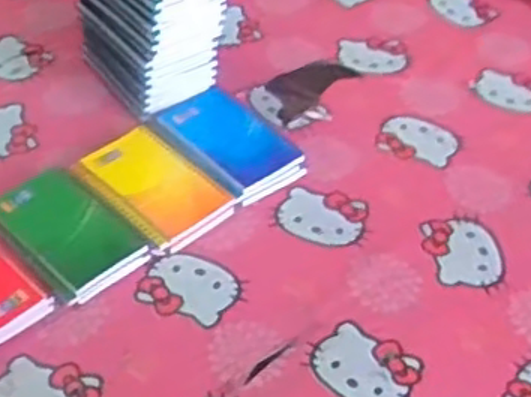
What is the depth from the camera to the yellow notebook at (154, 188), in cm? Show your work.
Edges: (107, 142), (206, 232)
Actual span across the view ~ 12.6 cm
Apparent span = sqrt((206 - 107)**2 + (232 - 142)**2) = 134 px
Focal length ~ 880 px
Depth = focal length * actual span / apparent span = 880 * 12.6 / 134 = 82.7 cm
